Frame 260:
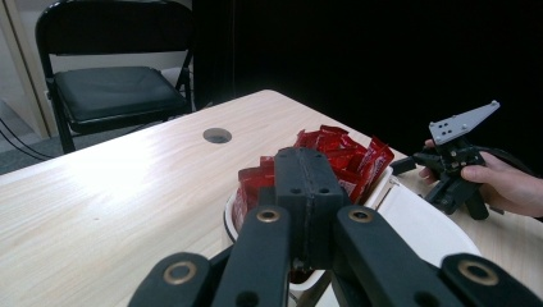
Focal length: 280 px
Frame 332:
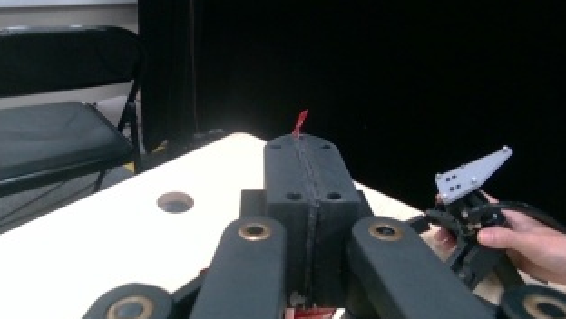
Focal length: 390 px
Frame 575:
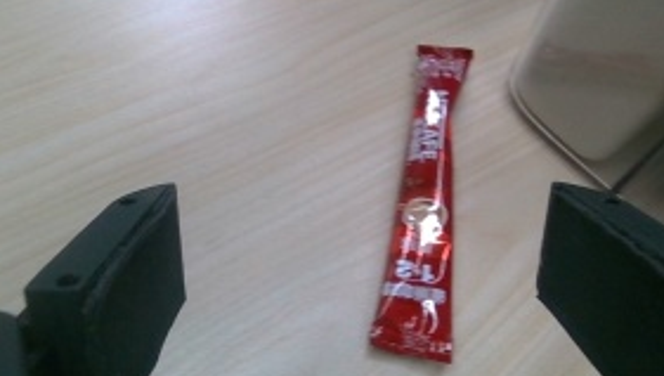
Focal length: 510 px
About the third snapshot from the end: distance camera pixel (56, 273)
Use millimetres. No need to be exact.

251 mm

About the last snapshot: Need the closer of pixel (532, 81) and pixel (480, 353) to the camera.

Pixel (480, 353)

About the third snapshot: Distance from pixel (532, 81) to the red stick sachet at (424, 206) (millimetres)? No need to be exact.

80 mm

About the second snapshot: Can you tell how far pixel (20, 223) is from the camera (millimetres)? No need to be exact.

1281 mm

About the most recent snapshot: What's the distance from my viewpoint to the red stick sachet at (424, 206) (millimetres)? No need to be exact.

201 mm

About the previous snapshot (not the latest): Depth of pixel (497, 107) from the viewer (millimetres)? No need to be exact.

1002 mm

